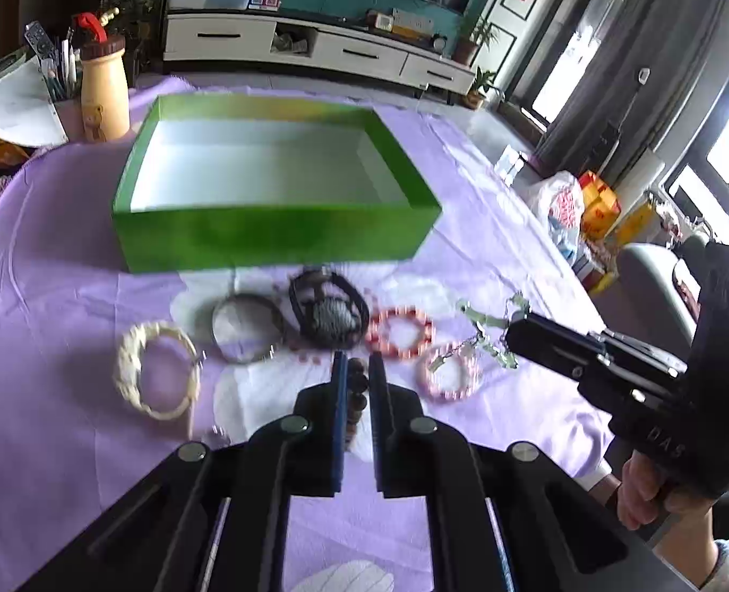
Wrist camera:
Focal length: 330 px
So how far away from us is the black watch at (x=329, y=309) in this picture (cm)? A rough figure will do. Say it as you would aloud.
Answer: Twenty-eight centimetres
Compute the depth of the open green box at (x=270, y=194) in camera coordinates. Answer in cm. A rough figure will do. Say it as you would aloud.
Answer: Thirty-three centimetres
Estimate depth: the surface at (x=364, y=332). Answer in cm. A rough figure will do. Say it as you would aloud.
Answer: Twenty-six centimetres
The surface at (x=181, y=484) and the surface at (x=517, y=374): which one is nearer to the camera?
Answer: The surface at (x=181, y=484)
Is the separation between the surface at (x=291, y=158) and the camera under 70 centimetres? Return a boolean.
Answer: True
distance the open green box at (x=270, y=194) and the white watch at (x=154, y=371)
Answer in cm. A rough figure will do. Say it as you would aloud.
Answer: Twenty-two centimetres
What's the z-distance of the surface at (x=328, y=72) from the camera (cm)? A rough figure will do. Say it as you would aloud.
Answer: One hundred sixty-four centimetres
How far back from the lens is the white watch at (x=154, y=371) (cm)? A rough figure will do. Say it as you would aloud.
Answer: Twenty centimetres
